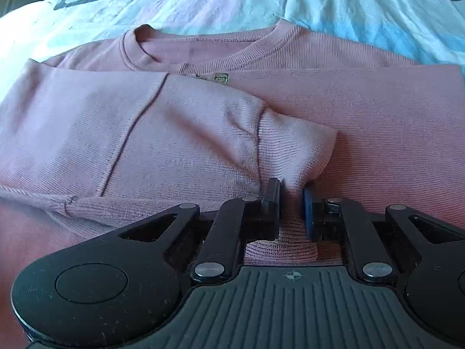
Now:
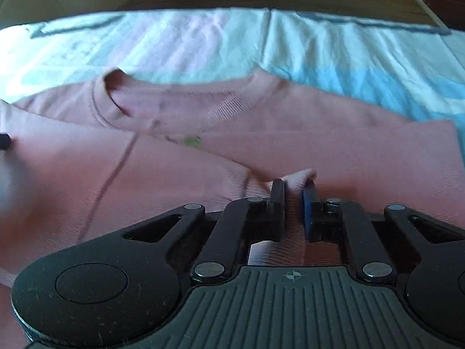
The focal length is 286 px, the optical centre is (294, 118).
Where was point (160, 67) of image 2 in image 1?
[187, 23]
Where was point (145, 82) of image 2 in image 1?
[174, 35]
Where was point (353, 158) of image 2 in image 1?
[368, 91]
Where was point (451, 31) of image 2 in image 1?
out of view
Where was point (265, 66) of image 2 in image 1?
[286, 18]
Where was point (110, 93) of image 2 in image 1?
[141, 44]
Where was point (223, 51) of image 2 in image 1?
[246, 8]
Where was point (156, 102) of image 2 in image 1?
[186, 49]
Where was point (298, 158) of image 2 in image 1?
[318, 89]
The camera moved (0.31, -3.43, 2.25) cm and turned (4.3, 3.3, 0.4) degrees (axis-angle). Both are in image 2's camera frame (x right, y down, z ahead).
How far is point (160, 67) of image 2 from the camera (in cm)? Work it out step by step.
In image 1: (187, 23)
Lens distortion: too large to triangulate
Depth by eye ≈ 29.8 cm
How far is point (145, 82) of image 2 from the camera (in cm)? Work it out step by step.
In image 1: (174, 35)
Lens distortion: too large to triangulate
Depth by eye ≈ 27.4 cm
